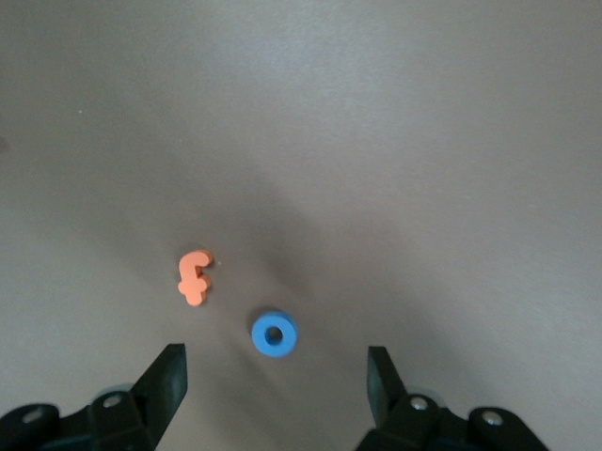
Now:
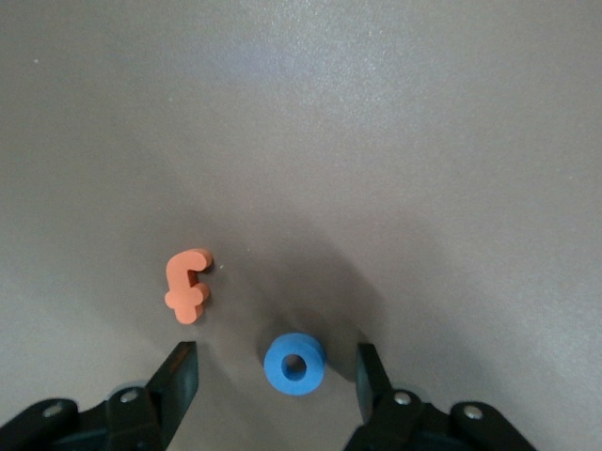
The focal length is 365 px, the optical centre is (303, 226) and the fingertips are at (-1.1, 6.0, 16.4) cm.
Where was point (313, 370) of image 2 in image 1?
[288, 338]
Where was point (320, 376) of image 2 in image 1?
[293, 342]
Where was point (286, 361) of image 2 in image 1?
[268, 331]
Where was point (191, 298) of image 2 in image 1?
[198, 286]
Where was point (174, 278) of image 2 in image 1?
[185, 271]
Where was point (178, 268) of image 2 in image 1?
[188, 264]
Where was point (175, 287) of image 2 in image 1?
[186, 278]
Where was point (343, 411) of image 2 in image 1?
[312, 369]
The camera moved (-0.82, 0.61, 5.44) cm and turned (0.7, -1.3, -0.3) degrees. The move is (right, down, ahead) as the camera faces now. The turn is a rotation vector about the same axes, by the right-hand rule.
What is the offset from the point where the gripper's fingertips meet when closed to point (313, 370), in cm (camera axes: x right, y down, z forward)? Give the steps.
Same point in image 1: (288, 338)
Lens distortion: small
With the camera's turn undone = (288, 338) rotated by (-0.7, 1.3, 0.3) degrees = (296, 343)
Shift in y = 343 − 370 = -27 px
Pixels from centre = 343 − 226 = 117 px
Depth = (focal length × move down − pixels from centre × move ahead) / shift = (365 × 0.61 − 117 × 5.44) / (-27) = (222.65 − 636.48) / (-27) = -413.83 / (-27) = 15.3 cm
Right of the camera = (x − centre x) × depth / focal length = (313 − 303) × 15.3 / 365 = 0.4 cm
Down from the camera = (y − centre y) × depth / focal length = (370 − 226) × 15.3 / 365 = 6.0 cm
Offset = (right, down, depth) − fingertips = (0.4, 6.0, 15.3) − (-1.1, 6.0, 16.4) = (1.5, 0.0, -1.1) cm
Between the fingers? yes
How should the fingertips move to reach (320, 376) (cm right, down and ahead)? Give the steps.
Same point in image 1: (293, 342)
Lens distortion: small
With the camera's turn undone = (293, 342) rotated by (-0.7, 1.3, 0.3) degrees = (301, 347)
Shift in y = 347 − 376 = -29 px
Pixels from centre = 347 − 226 = 121 px
Depth = (focal length × move down − pixels from centre × move ahead) / shift = (365 × 0.61 − 121 × 5.44) / (-29) = (222.65 − 658.24) / (-29) = -435.59 / (-29) = 15.0 cm
Right of the camera = (x − centre x) × depth / focal length = (320 − 303) × 15.0 / 365 = 0.7 cm
Down from the camera = (y − centre y) × depth / focal length = (376 − 226) × 15.0 / 365 = 6.2 cm
Offset = (right, down, depth) − fingertips = (0.7, 6.2, 15.0) − (-1.1, 6.0, 16.4) = (1.8, 0.2, -1.4) cm
Between the fingers? yes
